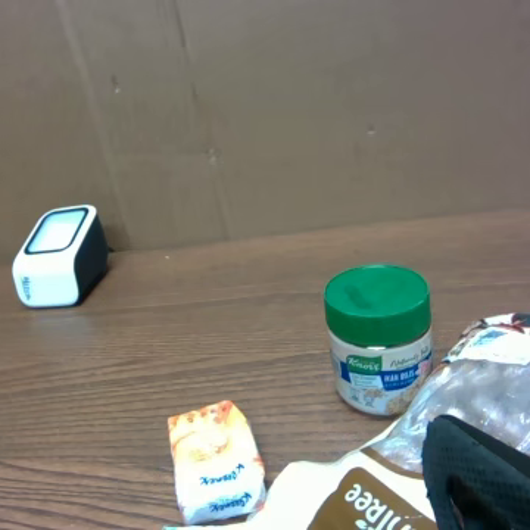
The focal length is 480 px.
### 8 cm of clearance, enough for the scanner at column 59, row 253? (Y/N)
N.

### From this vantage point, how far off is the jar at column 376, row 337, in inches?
11.5 in.

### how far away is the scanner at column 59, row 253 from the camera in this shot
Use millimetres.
576 mm.

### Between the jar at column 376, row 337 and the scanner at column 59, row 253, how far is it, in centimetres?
39.8 cm.

